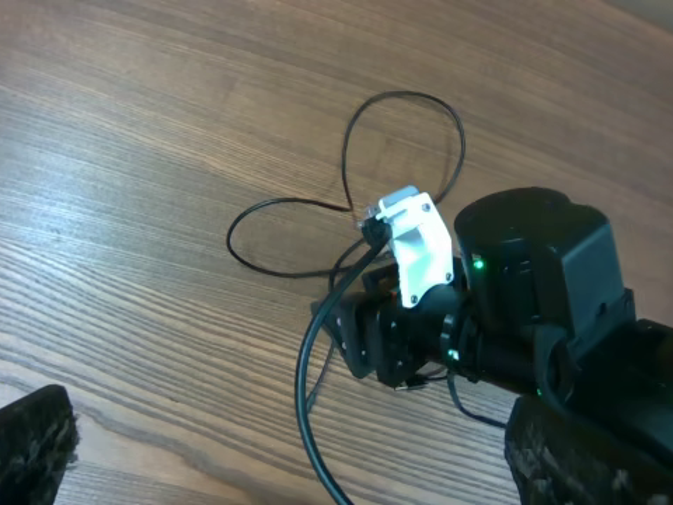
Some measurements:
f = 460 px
Measure the straight-line distance from the spot at (316,44) to the spot at (79,410). Use cm.
Roughly 41.6 centimetres.
Along the viewing direction, how far away is the spot at (316,44), in cm?
Roughly 47.6 centimetres.
Measure how much further back the spot at (589,114) is relative to the spot at (79,410). Use cm.
Roughly 19.9 centimetres.
Please report the distance between the lens and the spot at (480,281). Use cm.
Roughly 24.4 centimetres.
How far back from the lens is the spot at (440,326), in cm?
Roughly 30.7 centimetres.
